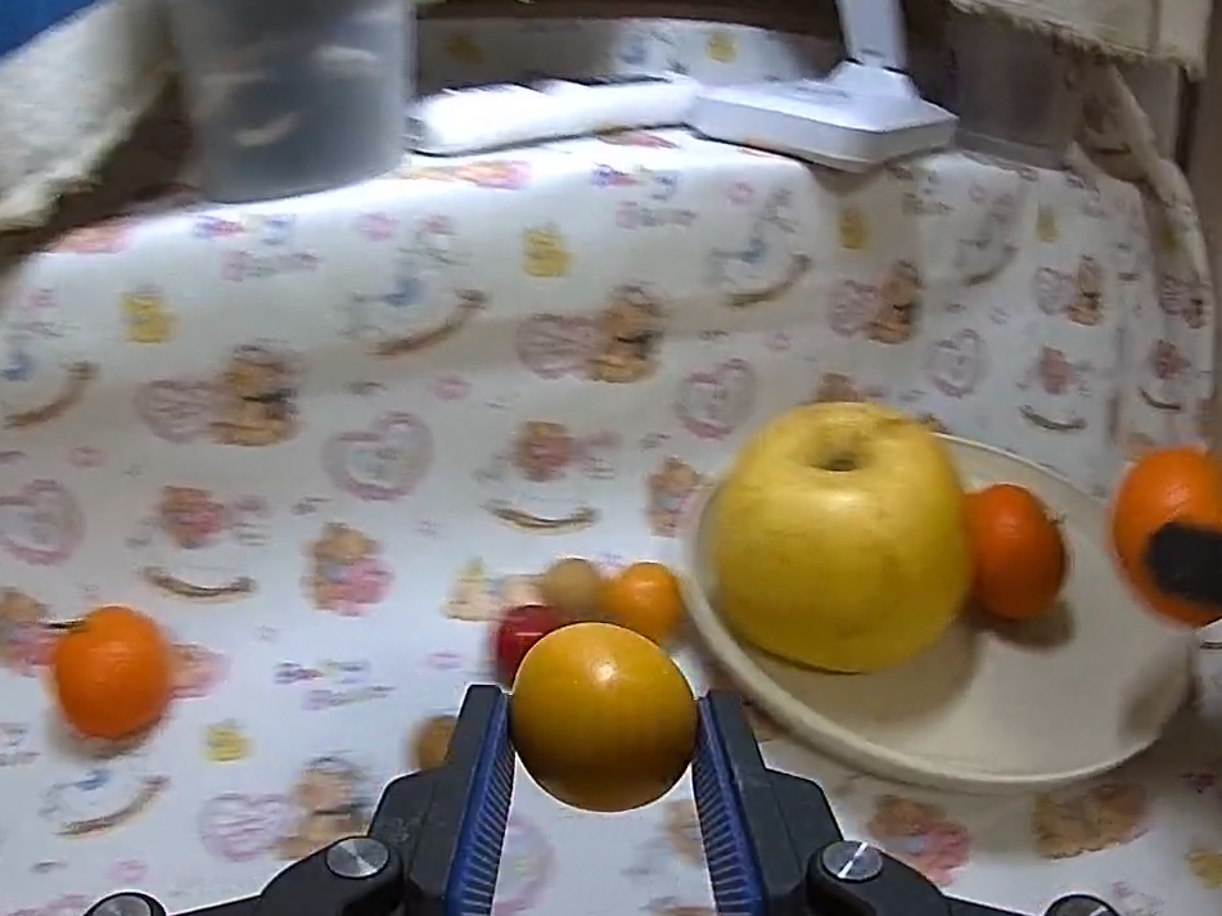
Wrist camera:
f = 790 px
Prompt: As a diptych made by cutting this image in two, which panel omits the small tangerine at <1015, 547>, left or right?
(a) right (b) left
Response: (b)

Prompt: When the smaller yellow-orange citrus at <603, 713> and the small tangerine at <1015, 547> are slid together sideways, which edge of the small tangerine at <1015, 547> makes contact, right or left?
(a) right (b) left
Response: (b)

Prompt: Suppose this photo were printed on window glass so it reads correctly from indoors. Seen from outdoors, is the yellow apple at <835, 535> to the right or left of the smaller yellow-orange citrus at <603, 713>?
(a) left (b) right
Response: (a)

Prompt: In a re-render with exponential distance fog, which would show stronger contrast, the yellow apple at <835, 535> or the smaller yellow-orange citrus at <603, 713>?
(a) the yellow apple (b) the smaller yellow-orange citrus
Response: (b)

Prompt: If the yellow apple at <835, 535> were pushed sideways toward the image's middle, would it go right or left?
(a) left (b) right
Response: (a)

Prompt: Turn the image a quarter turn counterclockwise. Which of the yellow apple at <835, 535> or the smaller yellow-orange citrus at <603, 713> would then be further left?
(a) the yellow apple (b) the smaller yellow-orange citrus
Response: (a)

